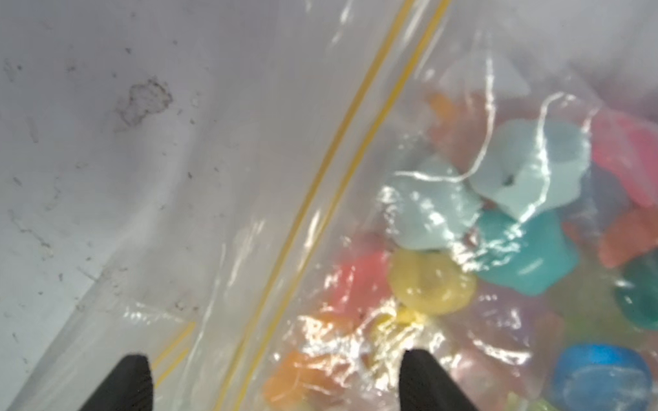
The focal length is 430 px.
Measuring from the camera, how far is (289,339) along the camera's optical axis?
0.469 feet

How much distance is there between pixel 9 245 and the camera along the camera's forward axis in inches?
4.78

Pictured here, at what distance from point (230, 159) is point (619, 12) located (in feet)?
0.324

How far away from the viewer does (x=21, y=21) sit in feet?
0.294

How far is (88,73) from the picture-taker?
0.098 m

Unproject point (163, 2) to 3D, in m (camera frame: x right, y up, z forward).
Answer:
(-0.038, 0.044, 0.092)

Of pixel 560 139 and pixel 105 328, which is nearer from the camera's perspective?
pixel 560 139

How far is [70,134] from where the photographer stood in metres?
0.106

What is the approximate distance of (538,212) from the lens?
0.118 meters

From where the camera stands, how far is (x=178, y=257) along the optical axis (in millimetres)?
129

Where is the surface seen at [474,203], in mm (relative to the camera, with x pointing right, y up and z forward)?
(36, 2, 119)

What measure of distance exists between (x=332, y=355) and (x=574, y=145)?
8.7 cm

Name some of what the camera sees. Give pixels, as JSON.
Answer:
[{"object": "candies", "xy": [608, 255]}]

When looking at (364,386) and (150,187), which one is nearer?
(150,187)

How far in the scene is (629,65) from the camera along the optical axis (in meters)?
0.112

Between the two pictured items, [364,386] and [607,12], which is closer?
[607,12]

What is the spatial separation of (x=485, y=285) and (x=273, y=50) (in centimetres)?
8.1
